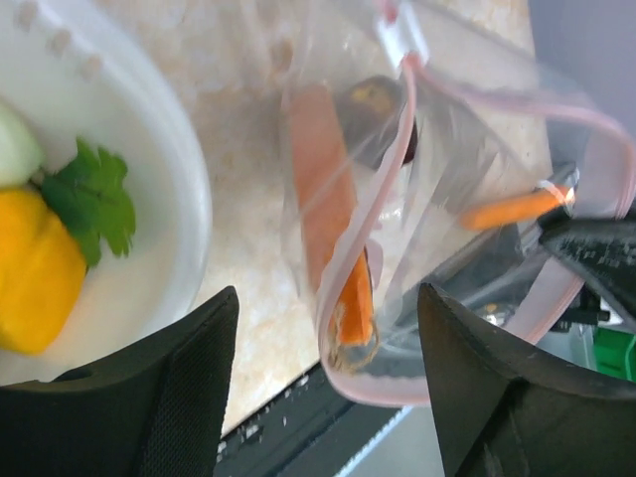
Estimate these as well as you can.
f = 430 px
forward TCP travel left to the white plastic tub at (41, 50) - 2.9 inches
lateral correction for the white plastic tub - Left
